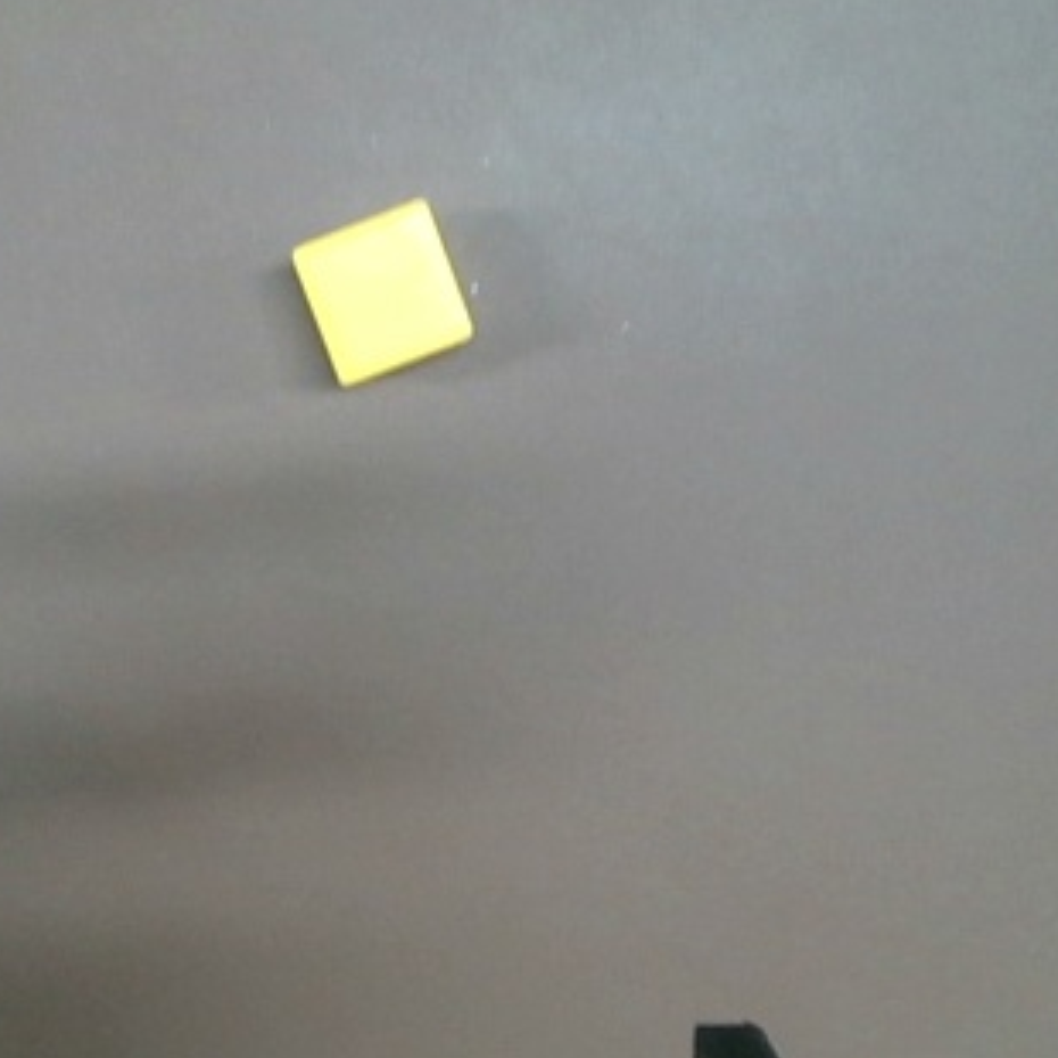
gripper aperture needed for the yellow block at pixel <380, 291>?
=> about 5.1 cm
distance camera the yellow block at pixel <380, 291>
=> about 46.0 cm
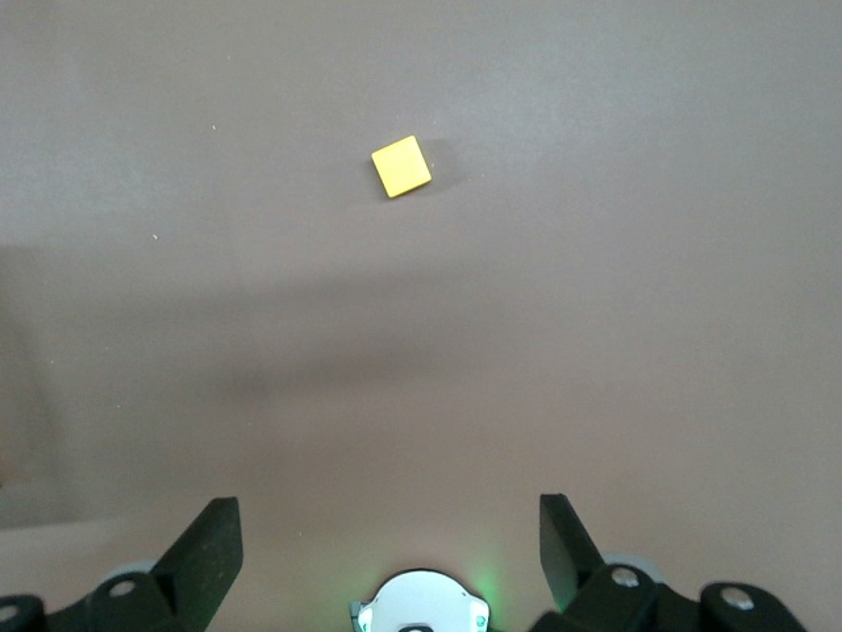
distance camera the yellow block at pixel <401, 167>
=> about 54.9 cm
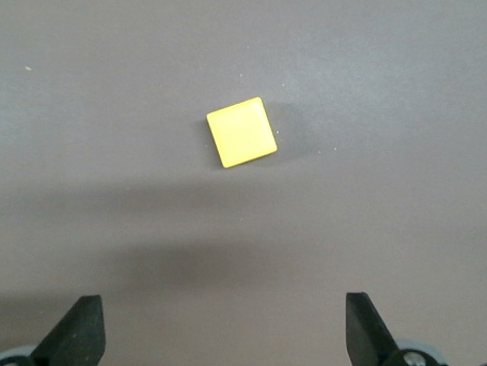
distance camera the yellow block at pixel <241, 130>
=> about 36.7 cm
